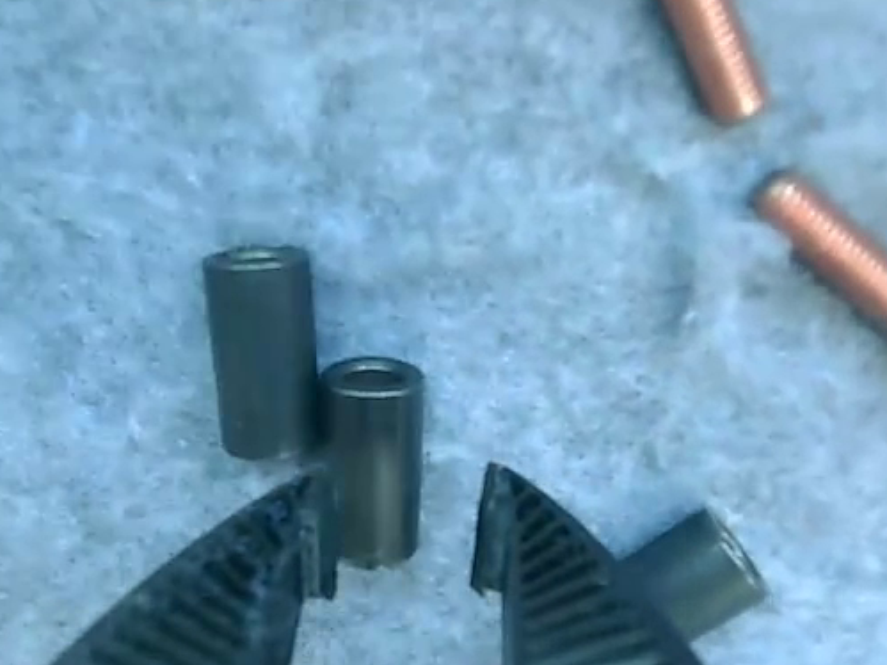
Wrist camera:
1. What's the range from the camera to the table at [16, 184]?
Around 143 millimetres.
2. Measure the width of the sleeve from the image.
About 16 millimetres across.
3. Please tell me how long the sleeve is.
Estimated 38 millimetres.
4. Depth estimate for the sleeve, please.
Approximately 136 millimetres.
